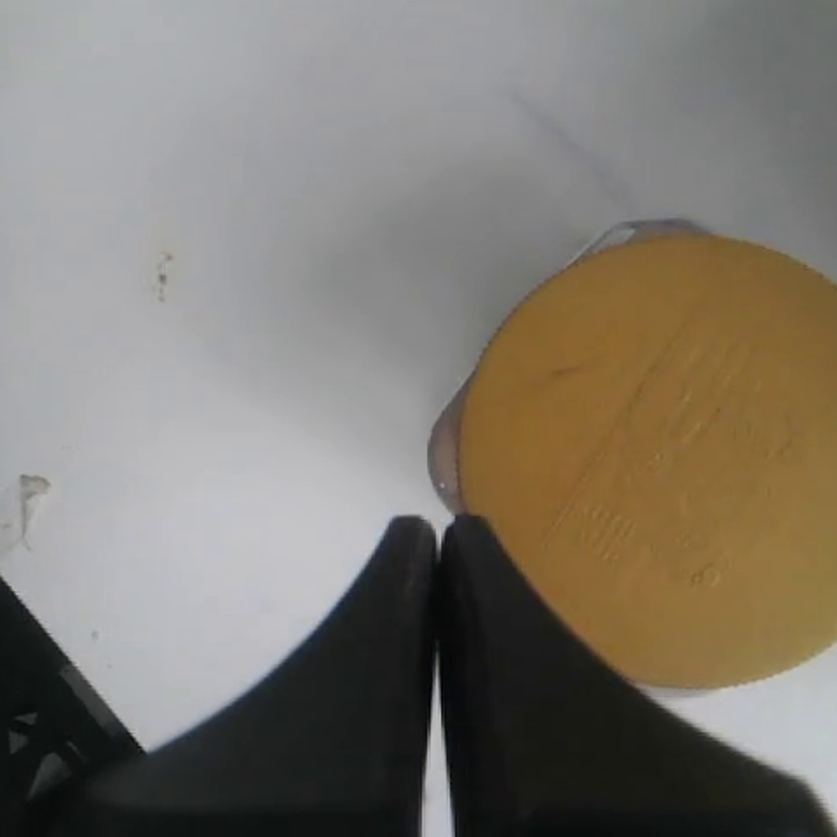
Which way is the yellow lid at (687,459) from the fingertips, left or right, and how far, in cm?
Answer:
right by 5.3
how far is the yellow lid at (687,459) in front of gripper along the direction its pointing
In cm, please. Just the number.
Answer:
5.9
